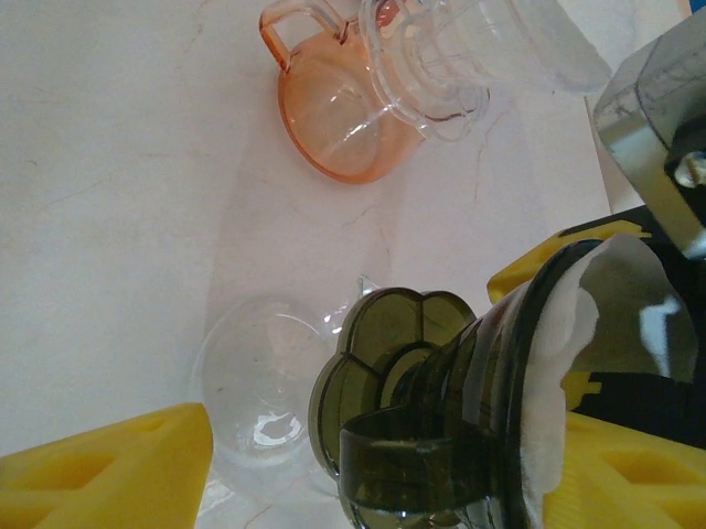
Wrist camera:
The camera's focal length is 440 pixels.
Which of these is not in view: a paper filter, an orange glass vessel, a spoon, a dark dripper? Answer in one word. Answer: Spoon
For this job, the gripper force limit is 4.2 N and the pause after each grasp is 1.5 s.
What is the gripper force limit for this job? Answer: The gripper force limit is 4.2 N.
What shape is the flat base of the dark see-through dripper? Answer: Like a flower, with rounded petals
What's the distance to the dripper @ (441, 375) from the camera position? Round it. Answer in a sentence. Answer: The camera is 12 centimetres from the dripper @ (441, 375).
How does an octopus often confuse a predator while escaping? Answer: It often squirts a cloud of dark ink into the water.
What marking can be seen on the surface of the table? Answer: Thin, faint vein-like lines
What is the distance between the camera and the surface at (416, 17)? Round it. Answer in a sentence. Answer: Its depth is about 21 centimetres.
